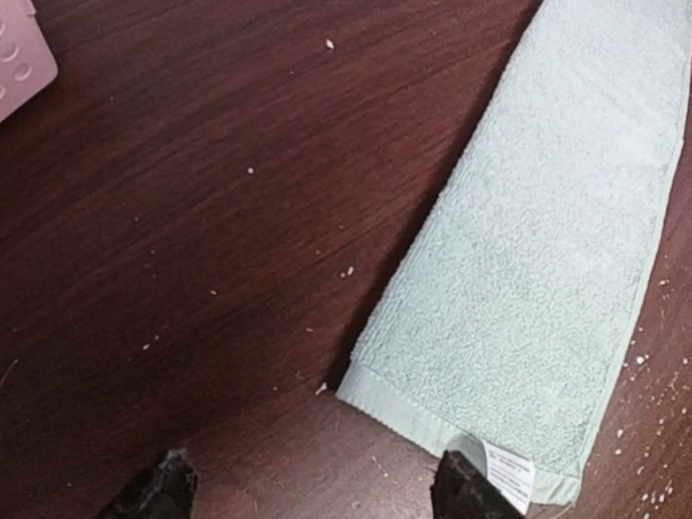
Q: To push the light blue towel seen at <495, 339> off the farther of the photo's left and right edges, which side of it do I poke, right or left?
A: right
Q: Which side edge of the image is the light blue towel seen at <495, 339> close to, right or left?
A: right
